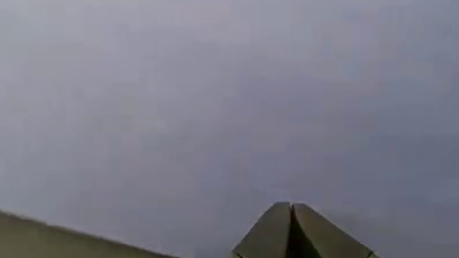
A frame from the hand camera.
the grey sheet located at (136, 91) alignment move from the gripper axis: left by 4 cm, then up by 4 cm
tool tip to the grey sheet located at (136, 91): 6 cm
